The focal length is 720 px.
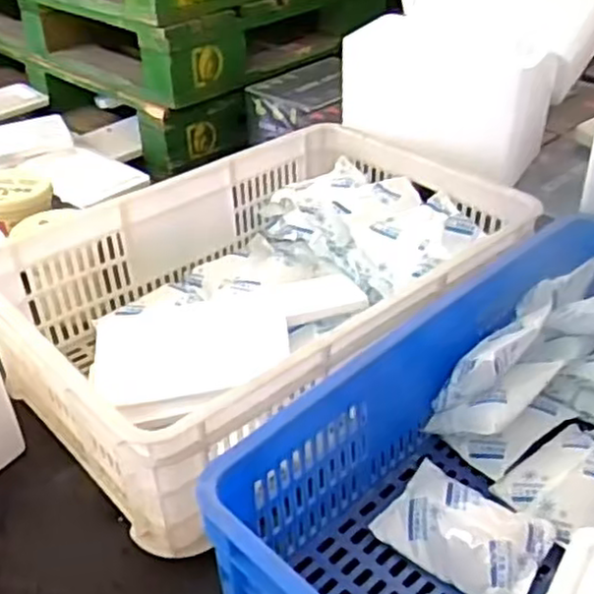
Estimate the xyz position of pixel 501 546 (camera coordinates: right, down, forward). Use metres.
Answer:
(0.184, 0.225, 0.641)

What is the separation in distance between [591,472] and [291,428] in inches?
12.44

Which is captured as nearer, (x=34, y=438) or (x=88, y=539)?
(x=88, y=539)

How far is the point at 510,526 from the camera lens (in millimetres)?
648

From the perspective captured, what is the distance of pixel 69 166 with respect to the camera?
4.497 feet

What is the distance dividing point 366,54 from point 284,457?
2.214 ft

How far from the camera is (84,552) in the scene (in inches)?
28.58

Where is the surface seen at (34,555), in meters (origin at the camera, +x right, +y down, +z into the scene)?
(-0.267, 0.263, 0.723)

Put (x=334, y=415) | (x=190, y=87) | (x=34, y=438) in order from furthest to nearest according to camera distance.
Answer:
1. (x=190, y=87)
2. (x=34, y=438)
3. (x=334, y=415)

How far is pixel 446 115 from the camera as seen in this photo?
998mm

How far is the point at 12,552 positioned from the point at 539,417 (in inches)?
22.42

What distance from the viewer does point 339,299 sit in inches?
34.70

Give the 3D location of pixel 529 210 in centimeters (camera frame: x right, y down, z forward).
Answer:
(28.9, -10.7, 89.6)

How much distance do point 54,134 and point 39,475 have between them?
88.6 centimetres

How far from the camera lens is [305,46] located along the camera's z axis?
5.427ft

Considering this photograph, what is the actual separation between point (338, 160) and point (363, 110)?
0.083 metres

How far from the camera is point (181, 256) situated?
1020 millimetres

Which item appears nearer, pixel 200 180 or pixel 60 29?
pixel 200 180

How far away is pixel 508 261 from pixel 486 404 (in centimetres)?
16.9

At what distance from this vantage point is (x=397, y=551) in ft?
2.239

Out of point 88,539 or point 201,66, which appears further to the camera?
point 201,66

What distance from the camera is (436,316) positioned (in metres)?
0.727

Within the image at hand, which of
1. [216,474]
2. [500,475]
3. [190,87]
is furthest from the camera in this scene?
[190,87]
